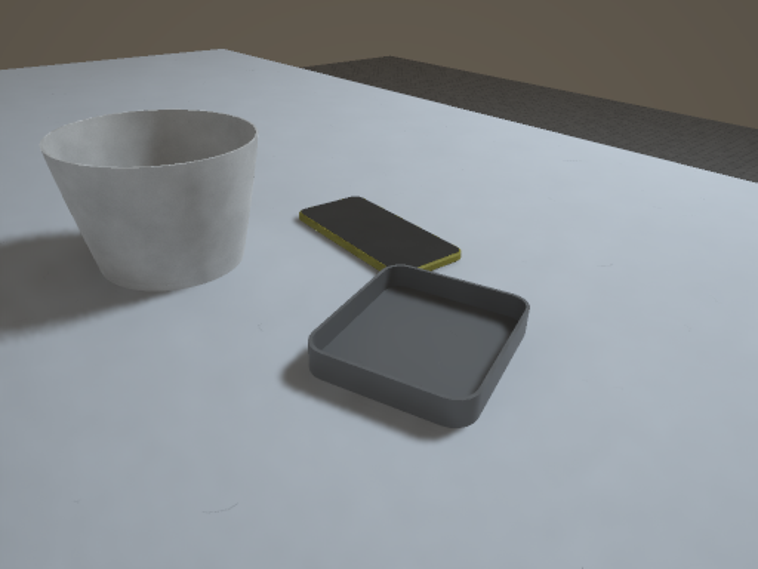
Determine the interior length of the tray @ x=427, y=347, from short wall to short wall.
0.121 m
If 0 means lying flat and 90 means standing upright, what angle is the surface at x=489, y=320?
0°
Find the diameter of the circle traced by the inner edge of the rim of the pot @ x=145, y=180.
0.148 m
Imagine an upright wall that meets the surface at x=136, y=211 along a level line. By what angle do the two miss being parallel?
11°
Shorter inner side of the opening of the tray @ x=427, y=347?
0.106 m
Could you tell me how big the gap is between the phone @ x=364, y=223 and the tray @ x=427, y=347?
0.008 m
